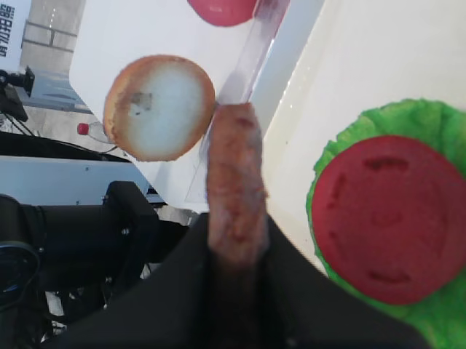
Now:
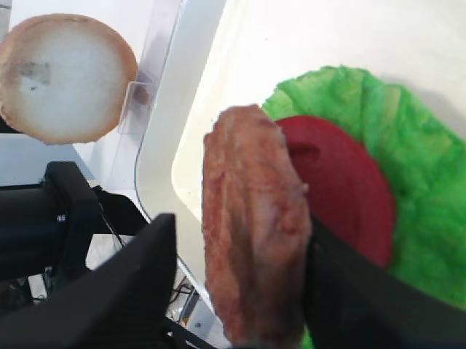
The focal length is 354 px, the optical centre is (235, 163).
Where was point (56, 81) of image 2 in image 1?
[155, 108]
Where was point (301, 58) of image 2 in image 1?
[375, 92]
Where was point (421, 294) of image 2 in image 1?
on the gripper
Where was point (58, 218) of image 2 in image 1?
[123, 231]
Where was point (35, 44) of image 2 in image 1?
[144, 78]
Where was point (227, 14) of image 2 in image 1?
[304, 56]
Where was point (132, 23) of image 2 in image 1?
[208, 62]
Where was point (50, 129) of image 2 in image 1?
[144, 148]
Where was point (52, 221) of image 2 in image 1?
[117, 234]
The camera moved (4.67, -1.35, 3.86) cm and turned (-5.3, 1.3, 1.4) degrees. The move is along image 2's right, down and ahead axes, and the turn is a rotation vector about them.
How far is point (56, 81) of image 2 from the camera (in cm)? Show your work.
In image 1: (155, 108)
Lens distortion: small
Corrected for the turn = (155, 108) rotated by (5.3, -1.3, -1.4) degrees = (143, 76)
Disparity in x = 143 - 56 = 87 px
Pixels from centre = 143 - 235 = -92 px
Depth = (focal length * move right - pixels from centre * move ahead) / disparity = (354 * 4.67 - (-92) * 3.86) / 87 = (1653.18 - (-355.12)) / 87 = 2008.3 / 87 = 23.1 cm
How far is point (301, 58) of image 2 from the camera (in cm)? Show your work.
In image 1: (375, 92)
Lens distortion: small
Corrected for the turn = (375, 92) rotated by (5.3, -1.3, -1.4) degrees = (367, 55)
Disparity in x = 367 - 301 = 66 px
Pixels from centre = 367 - 235 = 132 px
Depth = (focal length * move right - pixels from centre * move ahead) / disparity = (354 * 4.67 - 132 * 3.86) / 66 = (1653.18 - 509.52) / 66 = 1143.66 / 66 = 17.3 cm
